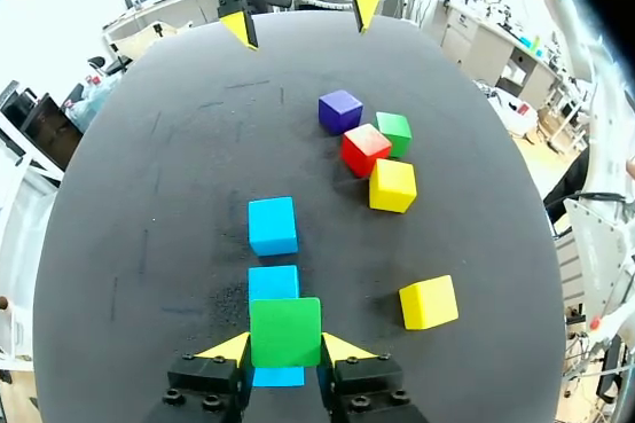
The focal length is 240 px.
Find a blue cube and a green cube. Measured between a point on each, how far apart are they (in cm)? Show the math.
Blue cube: pixel (272, 230), depth ≈ 15.4 cm
Green cube: pixel (285, 324), depth ≈ 10.1 cm
Difference in the image plane ≈ 4.5 cm
Depth difference = 15.4 − 10.1 = 5.3 cm
Straight-line distance = √(difference in the image plane² + depth difference²) = √(4.5² + 5.3²) = 7.0 cm
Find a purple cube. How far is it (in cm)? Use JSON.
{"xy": [340, 110], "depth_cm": 18.8}
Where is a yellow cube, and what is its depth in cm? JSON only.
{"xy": [428, 302], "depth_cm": 13.0}
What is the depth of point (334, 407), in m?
0.07
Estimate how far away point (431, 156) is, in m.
0.20
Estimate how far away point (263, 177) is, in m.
0.20
